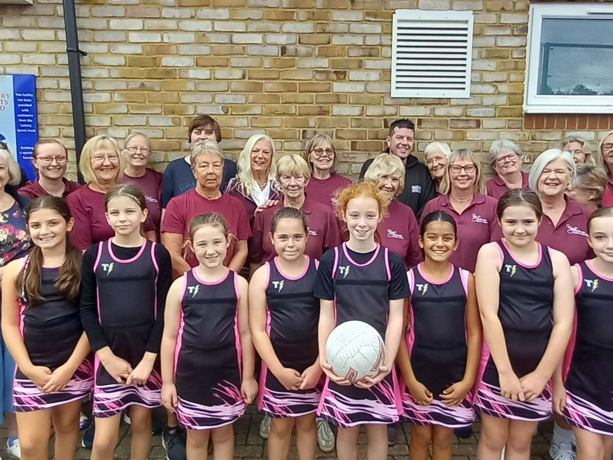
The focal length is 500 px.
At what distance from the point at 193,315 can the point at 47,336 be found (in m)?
0.81

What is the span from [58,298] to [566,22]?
4.56 metres

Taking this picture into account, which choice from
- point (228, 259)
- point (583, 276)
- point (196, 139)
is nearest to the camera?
point (583, 276)

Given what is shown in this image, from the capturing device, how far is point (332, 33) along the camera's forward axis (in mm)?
4163

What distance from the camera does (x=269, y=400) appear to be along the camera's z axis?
271 centimetres

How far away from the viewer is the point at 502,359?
101 inches

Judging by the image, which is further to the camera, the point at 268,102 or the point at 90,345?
the point at 268,102

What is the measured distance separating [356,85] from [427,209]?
1457 millimetres

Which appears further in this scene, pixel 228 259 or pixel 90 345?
pixel 228 259

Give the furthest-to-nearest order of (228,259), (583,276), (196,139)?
(196,139) → (228,259) → (583,276)

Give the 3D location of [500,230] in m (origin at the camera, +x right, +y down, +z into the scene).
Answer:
(1.16, 0.00, 2.98)

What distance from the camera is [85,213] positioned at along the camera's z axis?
3172mm

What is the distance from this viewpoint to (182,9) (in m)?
4.10

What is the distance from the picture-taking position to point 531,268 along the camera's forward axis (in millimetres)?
2581

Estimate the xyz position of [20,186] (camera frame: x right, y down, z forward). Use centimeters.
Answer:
(-209, -31, 358)

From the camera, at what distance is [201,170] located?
10.4 feet

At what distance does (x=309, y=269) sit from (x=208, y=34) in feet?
8.12

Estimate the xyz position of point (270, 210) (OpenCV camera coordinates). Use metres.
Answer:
(-0.24, -0.13, 3.30)

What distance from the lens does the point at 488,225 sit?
320cm

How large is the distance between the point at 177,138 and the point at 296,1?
152cm

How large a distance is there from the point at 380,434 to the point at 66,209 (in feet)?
7.01

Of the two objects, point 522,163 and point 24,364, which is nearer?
point 24,364

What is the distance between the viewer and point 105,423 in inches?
106
